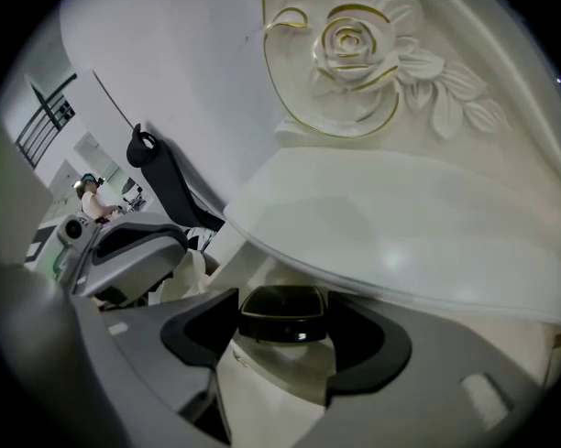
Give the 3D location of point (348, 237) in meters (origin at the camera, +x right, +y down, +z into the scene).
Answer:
(0.044, 0.009, 0.083)

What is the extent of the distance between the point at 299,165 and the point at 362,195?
0.081 m

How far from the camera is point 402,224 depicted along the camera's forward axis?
0.238 feet

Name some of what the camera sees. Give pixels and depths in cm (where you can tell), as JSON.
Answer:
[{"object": "rose carving", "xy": [354, 44]}, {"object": "compact", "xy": [282, 317], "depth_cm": 8.7}]

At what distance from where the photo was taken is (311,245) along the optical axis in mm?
90

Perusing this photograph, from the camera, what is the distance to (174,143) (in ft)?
1.445

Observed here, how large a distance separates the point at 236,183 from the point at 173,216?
68.8 cm

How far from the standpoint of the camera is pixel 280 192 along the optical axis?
134 mm

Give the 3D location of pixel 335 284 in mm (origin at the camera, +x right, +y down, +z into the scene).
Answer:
(33, 36, 75)

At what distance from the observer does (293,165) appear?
6.03 inches

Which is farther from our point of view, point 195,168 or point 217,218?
point 217,218

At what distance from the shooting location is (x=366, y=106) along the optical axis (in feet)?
0.277

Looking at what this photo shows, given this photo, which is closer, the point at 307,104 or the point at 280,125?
the point at 307,104

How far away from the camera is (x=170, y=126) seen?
13.89 inches

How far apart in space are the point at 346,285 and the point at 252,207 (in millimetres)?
107

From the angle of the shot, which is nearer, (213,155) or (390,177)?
(390,177)

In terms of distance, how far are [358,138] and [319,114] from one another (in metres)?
0.046

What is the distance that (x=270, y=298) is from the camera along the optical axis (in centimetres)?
10.3
